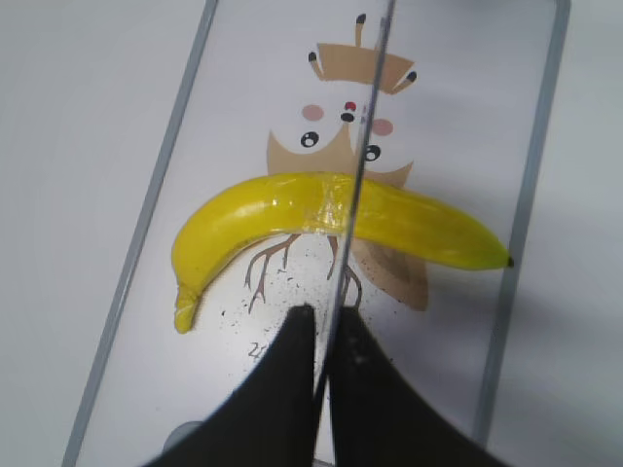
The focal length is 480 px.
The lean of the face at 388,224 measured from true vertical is 83°.
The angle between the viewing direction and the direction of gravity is 9°.
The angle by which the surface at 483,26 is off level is 1°.
